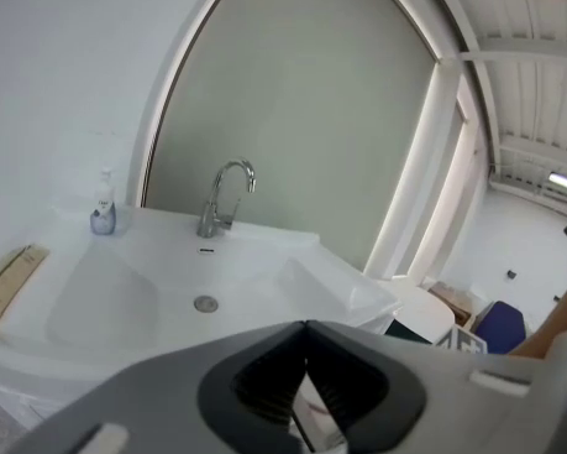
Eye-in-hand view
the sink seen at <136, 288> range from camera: 16 in
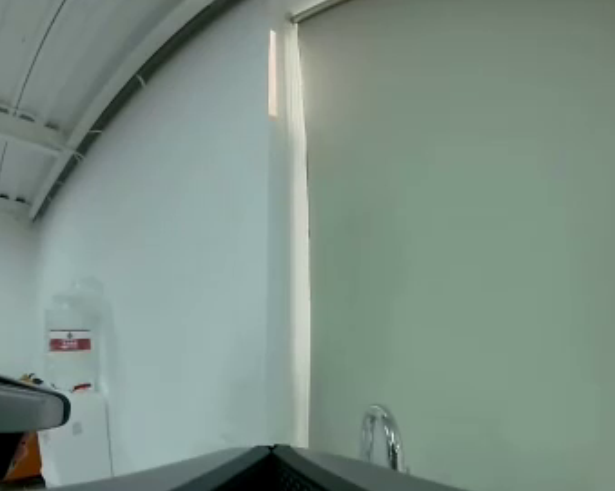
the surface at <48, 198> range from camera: 101 in
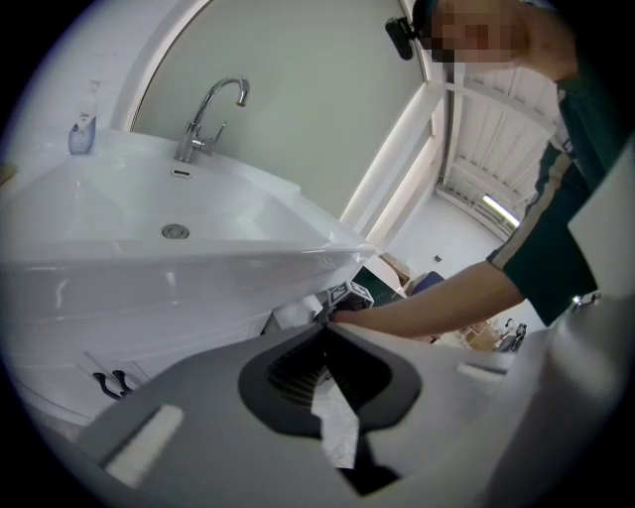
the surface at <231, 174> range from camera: 17 in
